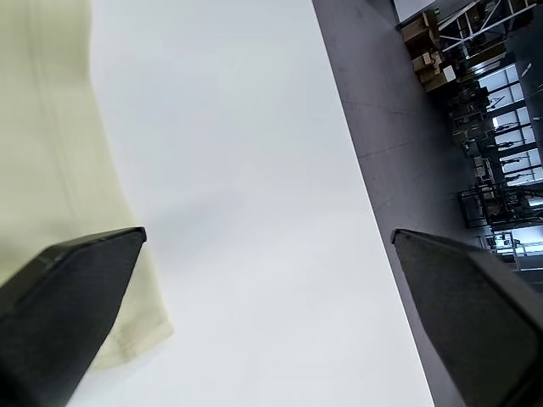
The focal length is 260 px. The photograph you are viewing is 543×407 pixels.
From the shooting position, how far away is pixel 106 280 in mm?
76

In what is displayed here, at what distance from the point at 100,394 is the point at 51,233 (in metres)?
0.063

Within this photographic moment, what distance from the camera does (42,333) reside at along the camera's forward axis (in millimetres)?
53

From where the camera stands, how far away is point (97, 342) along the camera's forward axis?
73mm

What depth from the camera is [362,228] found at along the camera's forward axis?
287mm

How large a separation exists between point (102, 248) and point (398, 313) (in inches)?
12.69

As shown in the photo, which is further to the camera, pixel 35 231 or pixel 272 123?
pixel 272 123

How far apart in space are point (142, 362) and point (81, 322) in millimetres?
57

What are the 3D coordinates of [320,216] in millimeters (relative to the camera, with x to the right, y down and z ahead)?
(45, -1, 235)

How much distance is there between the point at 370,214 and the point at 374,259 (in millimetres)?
54

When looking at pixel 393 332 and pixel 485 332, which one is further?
pixel 393 332

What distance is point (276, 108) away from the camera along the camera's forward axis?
0.721 feet

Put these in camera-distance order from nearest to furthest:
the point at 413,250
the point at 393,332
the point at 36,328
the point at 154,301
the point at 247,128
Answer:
the point at 36,328 < the point at 413,250 < the point at 154,301 < the point at 247,128 < the point at 393,332

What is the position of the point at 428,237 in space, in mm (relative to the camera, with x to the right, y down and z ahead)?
(48, 6, 79)

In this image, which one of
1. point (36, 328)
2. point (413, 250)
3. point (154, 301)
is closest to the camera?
point (36, 328)

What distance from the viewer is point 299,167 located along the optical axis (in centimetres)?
22.6

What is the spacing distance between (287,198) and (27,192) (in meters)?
0.153

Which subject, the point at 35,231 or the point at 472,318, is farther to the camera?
the point at 35,231

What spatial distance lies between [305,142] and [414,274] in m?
0.181

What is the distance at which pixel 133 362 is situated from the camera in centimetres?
10.7

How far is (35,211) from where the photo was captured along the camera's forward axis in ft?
0.303

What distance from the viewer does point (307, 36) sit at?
283 millimetres

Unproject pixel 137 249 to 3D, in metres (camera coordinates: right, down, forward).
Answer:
(-0.047, 0.011, 0.091)
